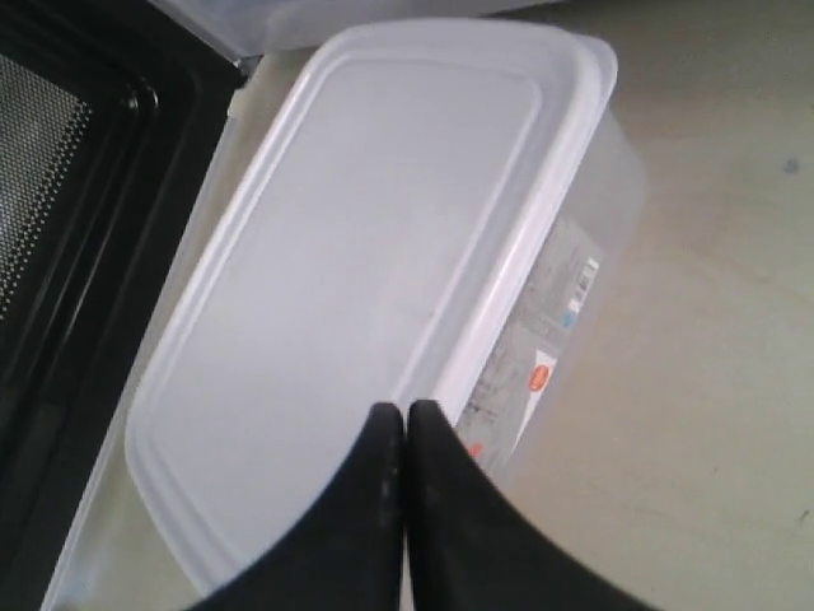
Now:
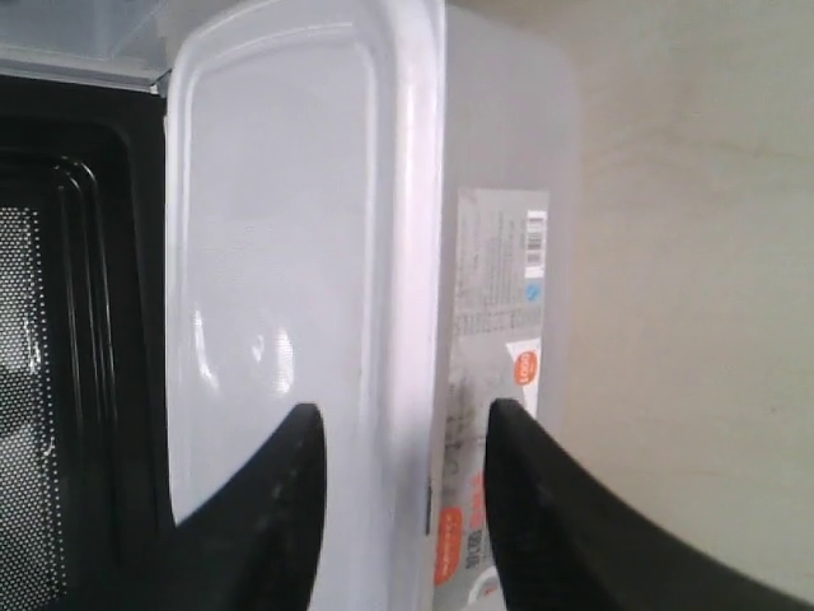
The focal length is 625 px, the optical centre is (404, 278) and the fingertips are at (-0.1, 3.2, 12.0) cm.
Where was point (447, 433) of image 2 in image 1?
[474, 392]
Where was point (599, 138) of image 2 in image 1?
[644, 236]
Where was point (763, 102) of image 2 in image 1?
[779, 248]
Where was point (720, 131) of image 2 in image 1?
[741, 259]
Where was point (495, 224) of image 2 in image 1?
[570, 253]
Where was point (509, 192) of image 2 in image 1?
[585, 236]
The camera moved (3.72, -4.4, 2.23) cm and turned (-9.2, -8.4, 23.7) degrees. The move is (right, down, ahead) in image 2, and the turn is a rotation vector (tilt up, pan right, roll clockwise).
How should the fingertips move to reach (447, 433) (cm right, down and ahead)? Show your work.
In image 1: (474, 392)
Lens distortion: small
With the camera's turn undone = (474, 392) rotated by (9.2, 8.4, -23.7) degrees = (586, 238)
Parallax in y = 238 − 433 = -195 px
Pixels from centre = 238 − 278 = -40 px
Depth = (focal length × move down − pixels from centre × move ahead) ÷ parallax = (625 × (-4.4) − (-40) × 2.23) ÷ (-195) = (-2750 − (-89.2)) ÷ (-195) = -2660.8 ÷ (-195) = 13.6 cm
Right of the camera = (x − centre x) × depth ÷ focal length = (447 − 404) × 13.6 ÷ 625 = 0.9 cm
Down from the camera = (y − centre y) × depth ÷ focal length = (433 − 278) × 13.6 ÷ 625 = 3.4 cm
Offset = (right, down, depth) − fingertips = (0.9, 3.4, 13.6) − (-0.1, 3.2, 12.0) = (1.0, 0.2, 1.6) cm
Would the fingertips close on that exact spot? maybe
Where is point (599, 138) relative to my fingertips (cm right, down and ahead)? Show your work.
In image 1: (644, 236)
Lens distortion: small
With the camera's turn undone = (644, 236) rotated by (9.2, 8.4, -23.7) degrees = (701, 5)
Parallax in y = 5 − 138 = -133 px
Pixels from centre = 5 − 278 = -273 px
Depth = (focal length × move down − pixels from centre × move ahead) ÷ parallax = (625 × (-4.4) − (-273) × 2.23) ÷ (-133) = (-2750 − (-608.79)) ÷ (-133) = -2141.21 ÷ (-133) = 16.1 cm
Right of the camera = (x − centre x) × depth ÷ focal length = (599 − 404) × 16.1 ÷ 625 = 5.0 cm
Down from the camera = (y − centre y) × depth ÷ focal length = (138 − 278) × 16.1 ÷ 625 = -3.6 cm
Offset = (right, down, depth) − fingertips = (5.0, -3.6, 16.1) − (-0.1, 3.2, 12.0) = (5.1, -6.8, 4.1) cm
Would the fingertips close on that exact spot? no
